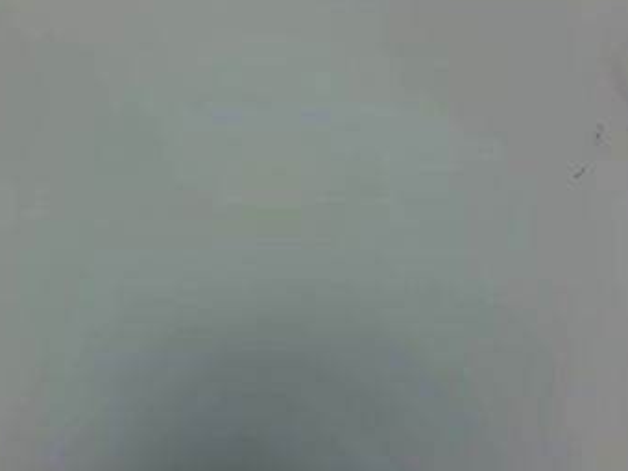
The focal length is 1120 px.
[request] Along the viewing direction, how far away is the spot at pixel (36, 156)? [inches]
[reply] 12.4
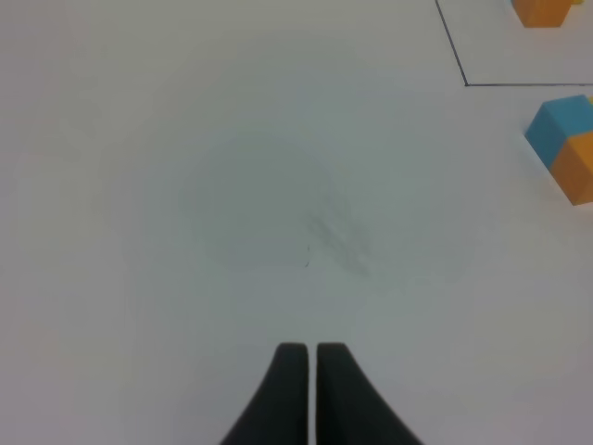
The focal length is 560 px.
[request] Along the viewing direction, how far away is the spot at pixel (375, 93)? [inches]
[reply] 19.8
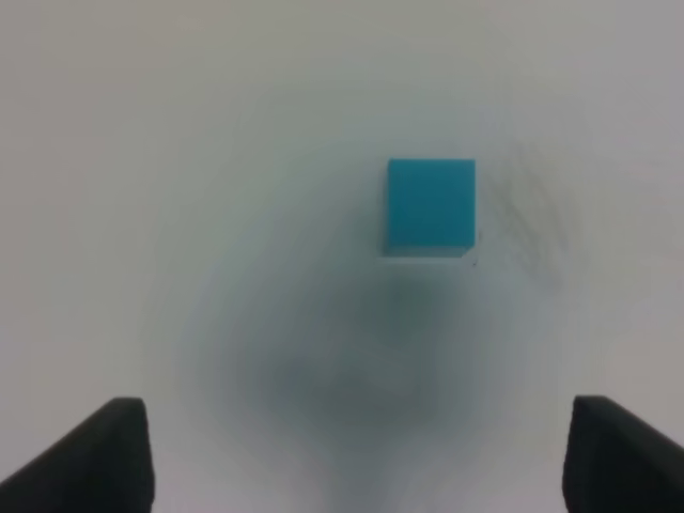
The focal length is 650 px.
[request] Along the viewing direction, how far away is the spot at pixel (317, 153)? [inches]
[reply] 13.3
